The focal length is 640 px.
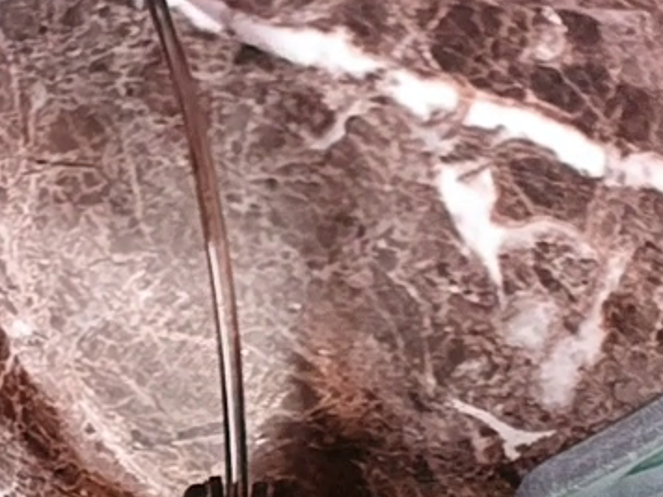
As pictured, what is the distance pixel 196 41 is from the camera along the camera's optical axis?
10.8 cm

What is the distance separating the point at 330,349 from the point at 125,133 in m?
0.05

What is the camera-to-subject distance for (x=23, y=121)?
11.7 centimetres

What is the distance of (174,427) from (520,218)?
7.2 centimetres

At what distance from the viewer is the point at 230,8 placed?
106 mm

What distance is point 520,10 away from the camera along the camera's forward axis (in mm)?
96

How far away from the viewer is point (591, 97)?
0.10 meters

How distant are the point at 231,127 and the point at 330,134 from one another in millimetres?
18

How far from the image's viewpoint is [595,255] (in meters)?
0.10

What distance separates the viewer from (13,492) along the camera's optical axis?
0.12m

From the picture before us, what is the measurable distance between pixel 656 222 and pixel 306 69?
0.207 ft

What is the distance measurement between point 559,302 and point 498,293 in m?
0.01

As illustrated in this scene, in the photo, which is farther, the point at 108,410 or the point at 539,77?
the point at 108,410

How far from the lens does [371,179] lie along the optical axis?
104mm

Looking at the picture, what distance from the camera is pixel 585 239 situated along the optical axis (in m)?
0.10

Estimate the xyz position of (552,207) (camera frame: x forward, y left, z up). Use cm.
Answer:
(9.8, -3.5, 0.6)

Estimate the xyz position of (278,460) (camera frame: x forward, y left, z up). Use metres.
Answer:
(0.111, 0.009, -0.038)

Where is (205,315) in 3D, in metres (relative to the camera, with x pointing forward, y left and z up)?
(0.111, 0.022, -0.012)

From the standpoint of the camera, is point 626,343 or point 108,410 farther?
point 108,410
